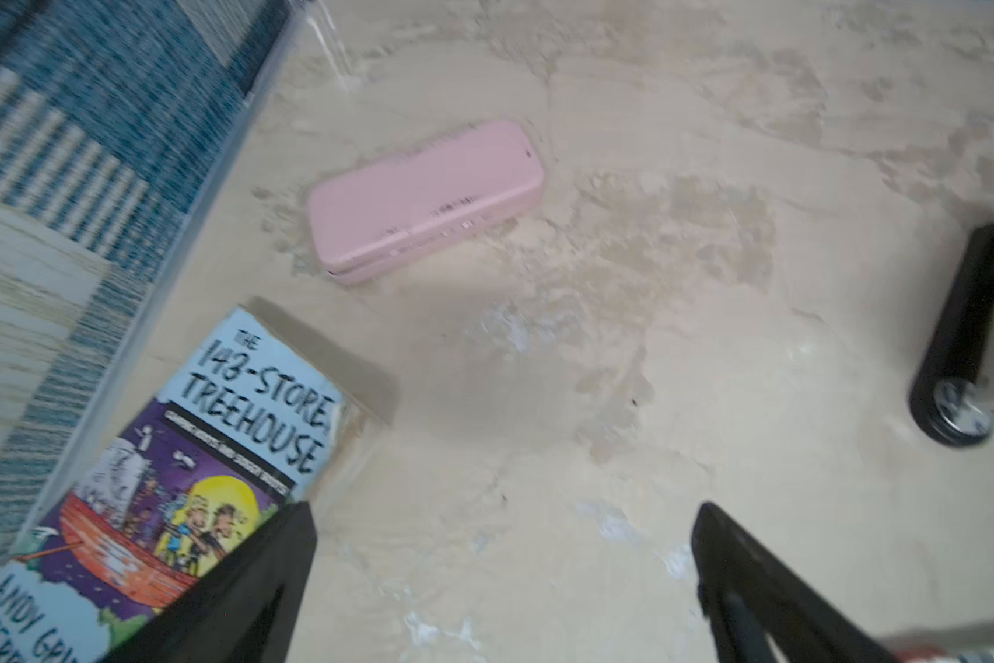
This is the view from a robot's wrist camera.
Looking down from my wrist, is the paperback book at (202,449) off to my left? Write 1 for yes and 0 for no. 1
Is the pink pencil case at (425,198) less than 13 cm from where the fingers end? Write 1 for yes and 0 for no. 0
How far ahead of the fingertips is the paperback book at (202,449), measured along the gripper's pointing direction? 10.1 cm
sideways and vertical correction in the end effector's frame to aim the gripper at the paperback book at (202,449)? left: 16.2 cm, down: 7.9 cm
